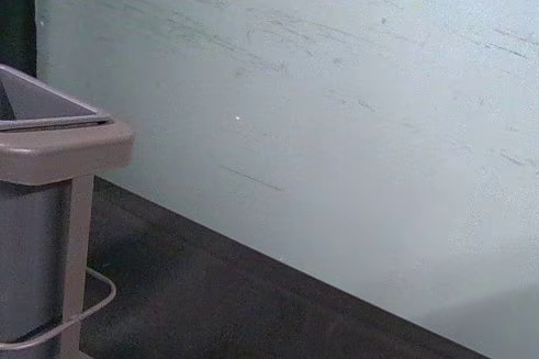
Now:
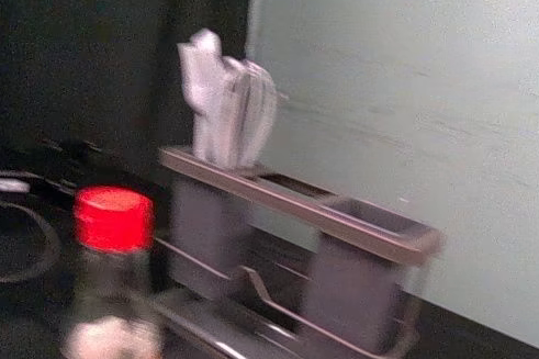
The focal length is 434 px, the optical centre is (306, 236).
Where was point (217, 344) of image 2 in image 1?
out of view
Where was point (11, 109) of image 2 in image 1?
out of view
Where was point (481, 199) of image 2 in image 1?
[322, 121]
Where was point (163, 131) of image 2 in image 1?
out of view
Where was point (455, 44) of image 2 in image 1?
out of view
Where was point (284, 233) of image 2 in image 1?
hidden
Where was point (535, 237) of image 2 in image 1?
[377, 168]
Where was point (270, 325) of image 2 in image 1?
out of view
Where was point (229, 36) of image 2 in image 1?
out of view
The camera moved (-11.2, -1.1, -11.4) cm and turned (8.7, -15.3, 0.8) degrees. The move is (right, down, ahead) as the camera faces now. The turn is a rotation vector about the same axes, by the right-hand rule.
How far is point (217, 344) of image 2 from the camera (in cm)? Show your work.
Match in image 1: out of view, so can't triangulate
Depth ≈ 36.5 cm
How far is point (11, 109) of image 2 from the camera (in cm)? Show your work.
Match in image 1: out of view, so can't triangulate
Depth ≈ 73.8 cm
